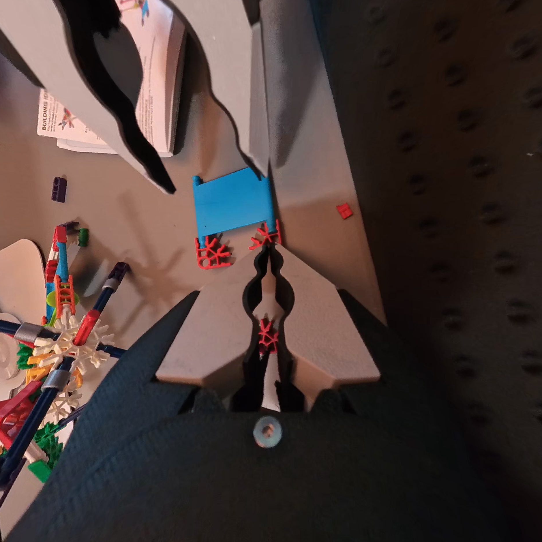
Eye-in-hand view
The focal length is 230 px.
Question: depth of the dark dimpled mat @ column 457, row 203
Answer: The camera sees the dark dimpled mat @ column 457, row 203 at a depth of 10.6 cm.

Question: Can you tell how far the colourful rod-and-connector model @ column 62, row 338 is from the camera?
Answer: The colourful rod-and-connector model @ column 62, row 338 has a depth from the camera of 14.0 cm.

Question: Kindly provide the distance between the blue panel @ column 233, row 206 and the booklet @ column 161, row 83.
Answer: The 3D distance between the blue panel @ column 233, row 206 and the booklet @ column 161, row 83 comes to 9.9 cm.

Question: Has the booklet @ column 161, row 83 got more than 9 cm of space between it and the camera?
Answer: Yes.

